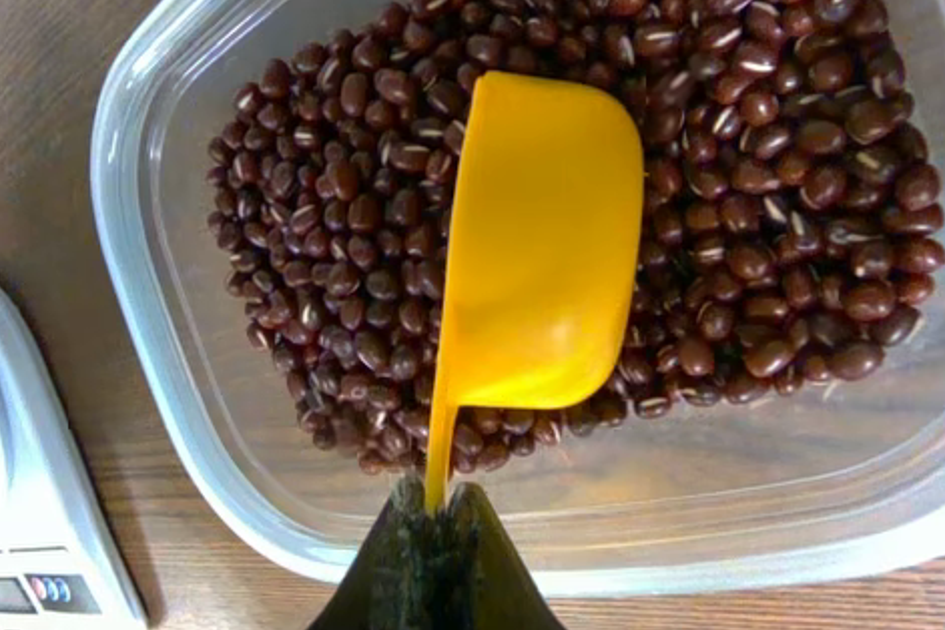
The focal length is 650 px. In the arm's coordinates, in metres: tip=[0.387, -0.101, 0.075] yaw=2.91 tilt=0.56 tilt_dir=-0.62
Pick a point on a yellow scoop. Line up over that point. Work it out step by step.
Yellow scoop: at (542, 245)
Spot straight below the gripper: (536, 426)
Error right in the image: about 0.006 m
Error up in the image: about 0.037 m
Image right, in the arm's axes = (cos(yaw), sin(yaw)) = (cos(2.91), sin(2.91)) = (-0.973, 0.230)
Image up, in the arm's axes = (-sin(yaw), cos(yaw)) = (-0.230, -0.973)
Move = error right * image right + error up * image up = 0.006 * (-0.973, 0.230) + 0.037 * (-0.230, -0.973) = (-0.014, -0.035) m
Goal = tip + move = (0.387, -0.101) + (-0.014, -0.035) = (0.373, -0.136) m
Distance to move = sqrt((-0.014)^2 + (-0.035)^2) = 0.038 m
Lined up before the move (within 0.02 m)? 0.038 >= 0.02, so no
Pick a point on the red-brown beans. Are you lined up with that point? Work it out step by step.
Red-brown beans: at (725, 137)
Spot straight below the gripper: (536, 426)
Error right in the image: about 0.026 m
Error up in the image: about 0.053 m
Image right, in the arm's axes = (cos(yaw), sin(yaw)) = (cos(2.91), sin(2.91)) = (-0.973, 0.230)
Image up, in the arm's axes = (-sin(yaw), cos(yaw)) = (-0.230, -0.973)
Move = error right * image right + error up * image up = 0.026 * (-0.973, 0.230) + 0.053 * (-0.230, -0.973) = (-0.037, -0.046) m
Goal = tip + move = (0.387, -0.101) + (-0.037, -0.046) = (0.350, -0.147) m
Distance to move = sqrt((-0.037)^2 + (-0.046)^2) = 0.059 m
Lined up (within 0.02 m)? 0.059 >= 0.02, so no
